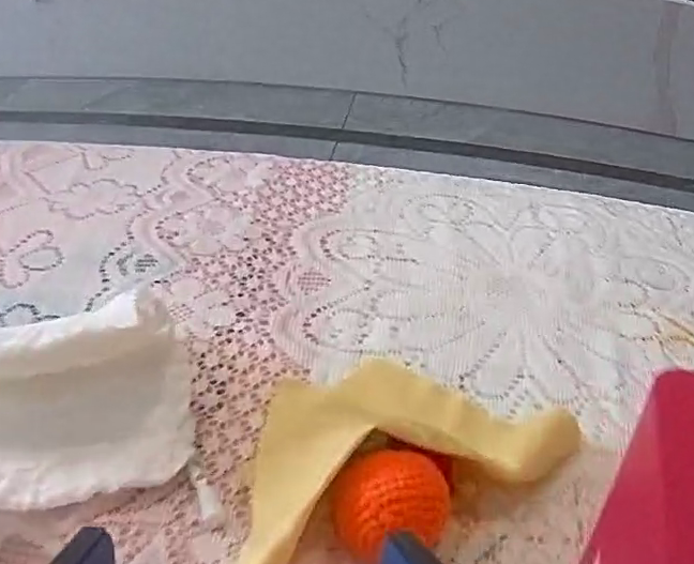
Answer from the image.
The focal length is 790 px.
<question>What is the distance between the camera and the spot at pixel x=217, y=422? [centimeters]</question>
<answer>I'd estimate 33.9 centimeters.</answer>
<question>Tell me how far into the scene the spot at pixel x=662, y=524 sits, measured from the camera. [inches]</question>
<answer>The camera is 6.4 inches from the spot at pixel x=662, y=524.</answer>
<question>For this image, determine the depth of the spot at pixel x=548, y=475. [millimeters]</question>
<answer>Somewhere near 321 millimeters.</answer>
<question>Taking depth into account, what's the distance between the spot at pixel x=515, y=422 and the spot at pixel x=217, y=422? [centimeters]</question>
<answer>Roughly 13.0 centimeters.</answer>
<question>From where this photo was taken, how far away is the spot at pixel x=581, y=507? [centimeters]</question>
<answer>About 30.9 centimeters.</answer>
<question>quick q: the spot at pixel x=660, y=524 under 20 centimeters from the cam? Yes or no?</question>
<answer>yes</answer>
